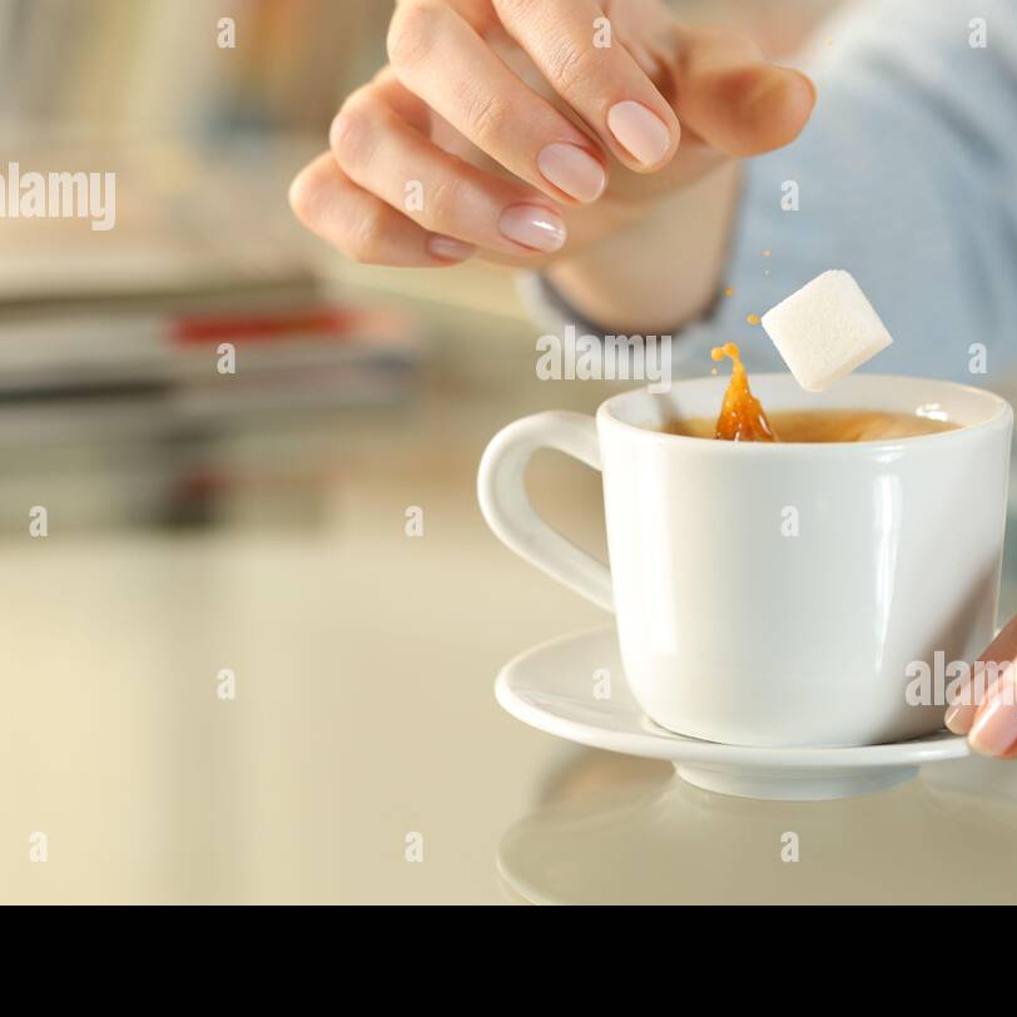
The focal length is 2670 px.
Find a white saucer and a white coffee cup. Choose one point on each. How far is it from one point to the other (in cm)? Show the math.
White saucer: pixel (702, 762), depth ≈ 59.5 cm
White coffee cup: pixel (782, 555), depth ≈ 59.0 cm
Difference across the image ≈ 4.9 cm
Depth difference = 59.5 - 59.0 = 0.5 cm
Distance = sqrt(difference across the image^2 + depth difference^2) = sqrt(4.9^2 + 0.5^2) = 4.9 cm
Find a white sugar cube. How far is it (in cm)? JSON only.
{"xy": [825, 330], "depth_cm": 62.2}
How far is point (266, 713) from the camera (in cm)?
66.9
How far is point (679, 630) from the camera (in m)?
0.605
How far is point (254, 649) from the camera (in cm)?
71.6
